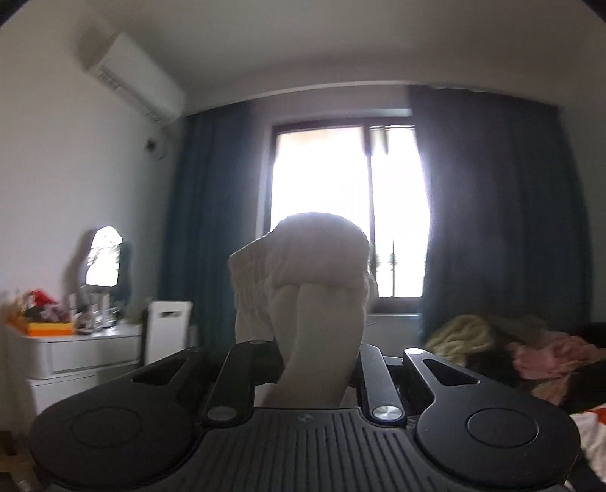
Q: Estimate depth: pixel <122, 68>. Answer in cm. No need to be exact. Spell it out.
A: One hundred twenty-two centimetres
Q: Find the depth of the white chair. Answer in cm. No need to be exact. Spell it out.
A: One hundred twenty-four centimetres
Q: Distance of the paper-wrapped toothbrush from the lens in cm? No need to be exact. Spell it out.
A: Paper-wrapped toothbrush not visible
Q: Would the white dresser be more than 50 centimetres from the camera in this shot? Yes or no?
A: Yes
